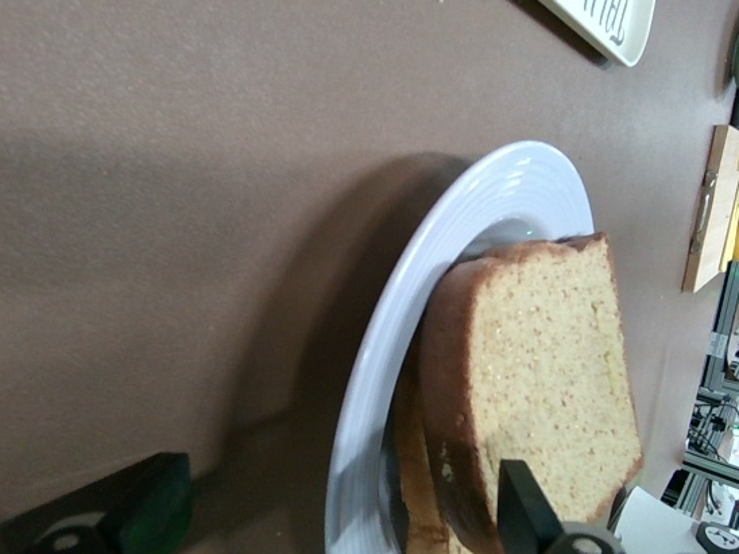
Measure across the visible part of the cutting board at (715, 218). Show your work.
True span ~ 23.6 cm
Edge pixels: (703, 284), (733, 126)
Span in pixels = sqrt((733 - 703)**2 + (284 - 126)**2) = 161 px
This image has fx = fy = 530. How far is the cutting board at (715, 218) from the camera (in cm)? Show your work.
Distance = focal length * true span / span in pixels = 530 * 23.6 / 161 = 77.7 cm
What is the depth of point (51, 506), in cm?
12.0
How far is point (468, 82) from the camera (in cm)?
22.1
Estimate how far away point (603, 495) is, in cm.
23.3
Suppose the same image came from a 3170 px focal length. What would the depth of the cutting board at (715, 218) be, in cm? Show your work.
Distance = focal length * true span / span in pixels = 3170 * 23.6 / 161 = 464.7 cm
